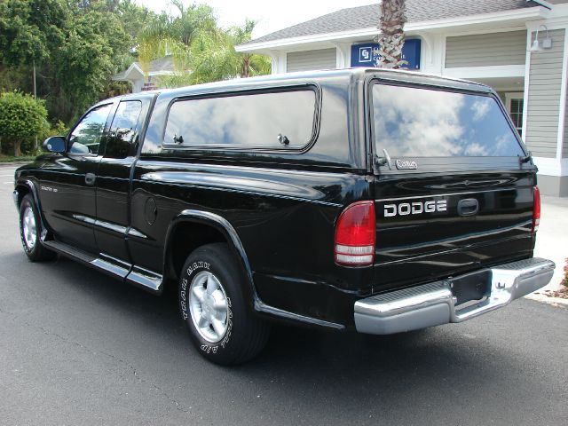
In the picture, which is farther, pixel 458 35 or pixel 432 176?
pixel 458 35

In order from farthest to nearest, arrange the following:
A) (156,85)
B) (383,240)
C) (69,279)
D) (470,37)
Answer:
(156,85)
(470,37)
(69,279)
(383,240)

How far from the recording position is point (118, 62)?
3409 centimetres

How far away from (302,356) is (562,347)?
2.04 meters

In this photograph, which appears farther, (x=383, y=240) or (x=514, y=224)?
(x=514, y=224)

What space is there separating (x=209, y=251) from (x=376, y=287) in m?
1.30

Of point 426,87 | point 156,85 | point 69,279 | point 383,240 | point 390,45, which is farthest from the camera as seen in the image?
point 156,85

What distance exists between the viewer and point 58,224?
587 cm

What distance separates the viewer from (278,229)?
3350mm

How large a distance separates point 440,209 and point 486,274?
65cm

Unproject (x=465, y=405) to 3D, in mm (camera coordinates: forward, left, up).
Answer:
(3424, -1108, -1173)

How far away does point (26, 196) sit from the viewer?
665 cm

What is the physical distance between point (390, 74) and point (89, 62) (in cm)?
2676

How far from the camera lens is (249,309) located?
3627 millimetres

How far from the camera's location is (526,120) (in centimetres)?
1278

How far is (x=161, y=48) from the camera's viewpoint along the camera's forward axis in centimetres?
2939

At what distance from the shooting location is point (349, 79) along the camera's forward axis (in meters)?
3.30

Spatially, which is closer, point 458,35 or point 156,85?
point 458,35

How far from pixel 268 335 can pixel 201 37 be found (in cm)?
2097

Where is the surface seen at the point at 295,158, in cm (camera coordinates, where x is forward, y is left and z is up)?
(344, -7, 33)

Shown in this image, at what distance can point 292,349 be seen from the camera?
427cm

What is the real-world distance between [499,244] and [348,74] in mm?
1612

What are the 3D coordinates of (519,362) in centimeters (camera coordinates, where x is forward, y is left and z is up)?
(408, -171, -109)
